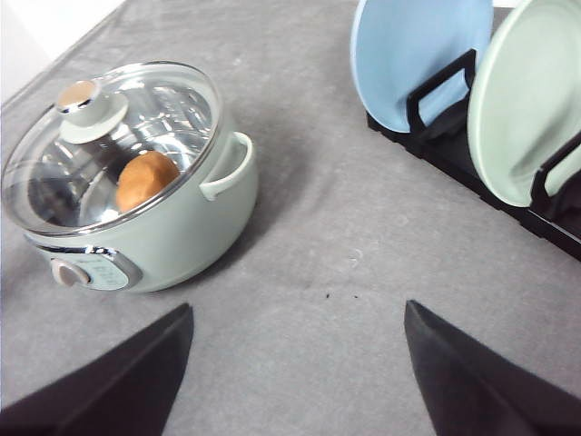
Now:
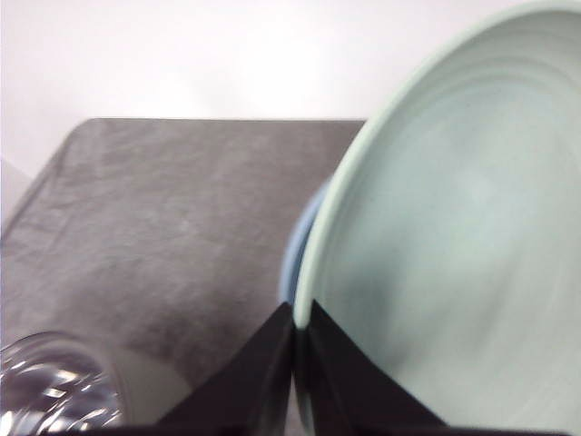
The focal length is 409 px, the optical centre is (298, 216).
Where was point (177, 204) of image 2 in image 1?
[231, 48]
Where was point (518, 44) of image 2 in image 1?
out of view
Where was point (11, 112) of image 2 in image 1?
out of view
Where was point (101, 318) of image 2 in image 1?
hidden
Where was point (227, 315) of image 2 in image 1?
[271, 116]
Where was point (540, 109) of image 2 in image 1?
out of view
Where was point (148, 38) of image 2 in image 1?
out of view
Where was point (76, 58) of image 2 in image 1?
out of view
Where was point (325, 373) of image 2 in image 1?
on the gripper
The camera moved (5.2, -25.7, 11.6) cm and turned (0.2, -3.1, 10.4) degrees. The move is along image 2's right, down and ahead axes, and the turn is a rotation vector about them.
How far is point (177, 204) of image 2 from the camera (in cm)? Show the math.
Match in image 1: (231, 48)
Lens distortion: small
Corrected for the turn = (231, 48) rotated by (-0.2, 3.1, -10.4) degrees = (225, 64)
Disparity in y = 64 - 204 = -140 px
Pixels from centre = 64 - 216 = -152 px
Depth = (focal length * move down - pixels from centre * move ahead) / disparity = (409 * (-25.7) - (-152) * 11.6) / (-140) = (-10511.3 - (-1763.2)) / (-140) = -8748.1 / (-140) = 62.5 cm
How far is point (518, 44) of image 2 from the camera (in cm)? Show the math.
Match in image 1: out of view, so can't triangulate
Depth by eye: about 13.4 cm
